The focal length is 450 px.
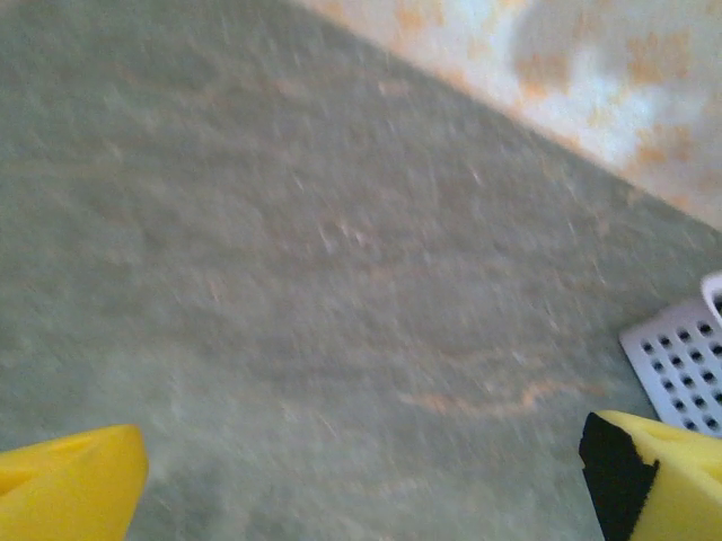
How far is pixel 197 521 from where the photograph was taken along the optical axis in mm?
217

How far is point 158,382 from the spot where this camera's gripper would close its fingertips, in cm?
18.3

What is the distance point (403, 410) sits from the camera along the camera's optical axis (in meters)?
0.276

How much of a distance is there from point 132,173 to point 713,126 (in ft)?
1.669

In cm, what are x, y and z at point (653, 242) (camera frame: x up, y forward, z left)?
(2.8, 43.2, -29.3)

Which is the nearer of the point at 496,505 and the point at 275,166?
the point at 496,505

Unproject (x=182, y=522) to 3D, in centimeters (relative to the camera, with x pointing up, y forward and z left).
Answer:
(-12.3, 21.5, 8.5)

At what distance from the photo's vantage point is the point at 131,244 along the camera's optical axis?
26.7 centimetres

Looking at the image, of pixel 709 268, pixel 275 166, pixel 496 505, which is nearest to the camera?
pixel 496 505

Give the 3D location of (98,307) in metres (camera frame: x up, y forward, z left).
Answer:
(-0.020, 0.246, 0.143)

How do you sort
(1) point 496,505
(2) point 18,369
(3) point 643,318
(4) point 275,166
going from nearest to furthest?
(2) point 18,369 < (1) point 496,505 < (4) point 275,166 < (3) point 643,318

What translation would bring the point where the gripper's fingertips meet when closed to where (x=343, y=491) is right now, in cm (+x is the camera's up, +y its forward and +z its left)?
(-8.7, 15.1, 0.8)

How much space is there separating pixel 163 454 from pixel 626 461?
21.6 cm

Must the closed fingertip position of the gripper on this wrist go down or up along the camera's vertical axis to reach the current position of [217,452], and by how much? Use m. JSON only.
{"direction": "down", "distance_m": 0.061}

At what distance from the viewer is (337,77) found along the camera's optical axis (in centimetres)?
39.0

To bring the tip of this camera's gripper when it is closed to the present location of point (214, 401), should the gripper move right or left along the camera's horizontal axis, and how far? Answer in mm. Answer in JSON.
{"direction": "left", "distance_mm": 79}

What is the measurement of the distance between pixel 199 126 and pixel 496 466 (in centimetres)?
30.8

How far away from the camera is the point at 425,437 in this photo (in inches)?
10.74

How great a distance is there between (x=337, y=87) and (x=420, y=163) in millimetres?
99

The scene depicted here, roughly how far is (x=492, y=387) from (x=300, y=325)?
139 millimetres

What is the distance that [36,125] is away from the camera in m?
0.280

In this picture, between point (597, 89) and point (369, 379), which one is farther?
point (597, 89)

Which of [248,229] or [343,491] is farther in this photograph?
[248,229]

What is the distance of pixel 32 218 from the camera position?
25.5 cm

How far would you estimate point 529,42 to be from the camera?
0.409 meters

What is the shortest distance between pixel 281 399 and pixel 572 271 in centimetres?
27.0

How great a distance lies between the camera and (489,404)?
0.297m
